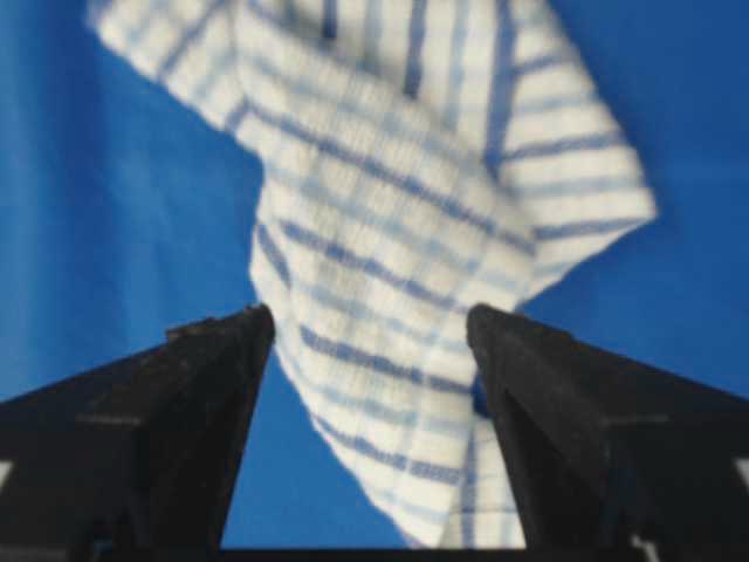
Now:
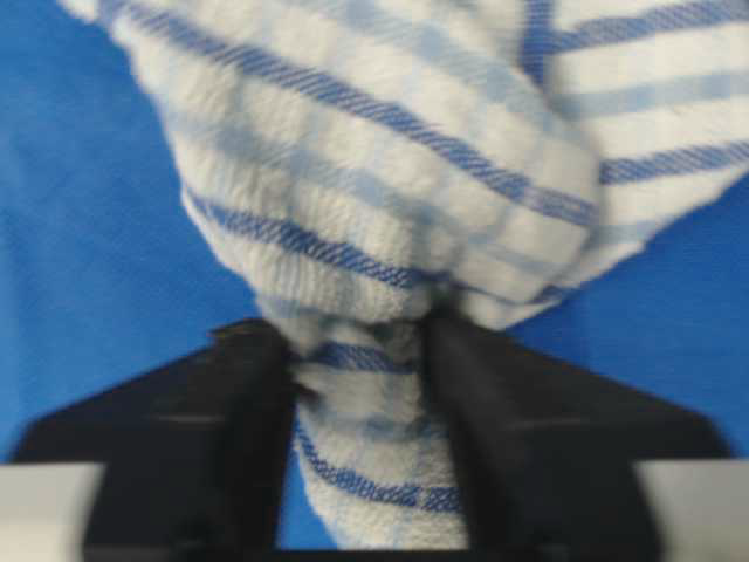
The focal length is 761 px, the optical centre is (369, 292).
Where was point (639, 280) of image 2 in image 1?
[559, 298]
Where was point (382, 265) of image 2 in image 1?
[399, 277]
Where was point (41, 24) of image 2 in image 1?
[184, 131]
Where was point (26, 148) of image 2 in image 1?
[170, 207]
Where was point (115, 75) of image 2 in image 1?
[229, 163]
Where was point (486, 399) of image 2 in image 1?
on the gripper
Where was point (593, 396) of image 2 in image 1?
on the gripper
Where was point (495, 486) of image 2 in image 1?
on the gripper
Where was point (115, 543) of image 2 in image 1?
on the gripper
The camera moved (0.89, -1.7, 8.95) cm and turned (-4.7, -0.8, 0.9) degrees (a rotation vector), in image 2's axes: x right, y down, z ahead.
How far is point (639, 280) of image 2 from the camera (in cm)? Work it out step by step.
Same point in image 1: (559, 298)
Lens distortion: small
Without the rotation = (559, 298) rotated by (4.7, 0.8, -0.9) degrees = (570, 232)
Shift in x = 570 - 639 = -69 px
Pixels from centre = 570 - 369 = 201 px
Depth = (focal length * move right - pixels from centre * move ahead) / shift = (761 * 0.89 - 201 * 8.95) / (-69) = (677.29 - 1798.95) / (-69) = -1121.66 / (-69) = 16.3 cm
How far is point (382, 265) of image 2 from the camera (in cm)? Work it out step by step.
Same point in image 1: (399, 277)
Lens distortion: small
Without the rotation = (399, 277) rotated by (4.7, 0.8, -0.9) degrees = (409, 214)
Shift in y = 214 - 265 = -51 px
Pixels from centre = 214 - 292 = -78 px
Depth = (focal length * move down - pixels from centre * move ahead) / shift = (761 * (-1.7) - (-78) * 8.95) / (-51) = (-1293.7 - (-698.1)) / (-51) = -595.6 / (-51) = 11.7 cm
